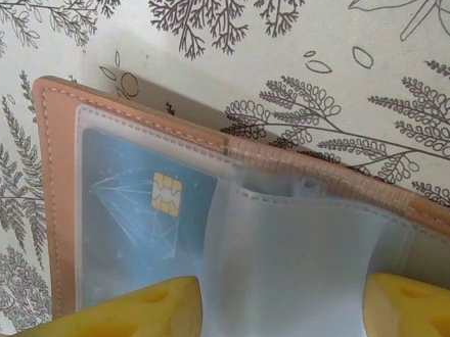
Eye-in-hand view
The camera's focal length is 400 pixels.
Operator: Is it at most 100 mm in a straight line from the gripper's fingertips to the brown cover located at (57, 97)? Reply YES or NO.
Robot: YES.
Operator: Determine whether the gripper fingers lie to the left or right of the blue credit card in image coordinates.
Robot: Right.
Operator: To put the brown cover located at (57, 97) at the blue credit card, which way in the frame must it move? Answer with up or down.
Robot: Down.
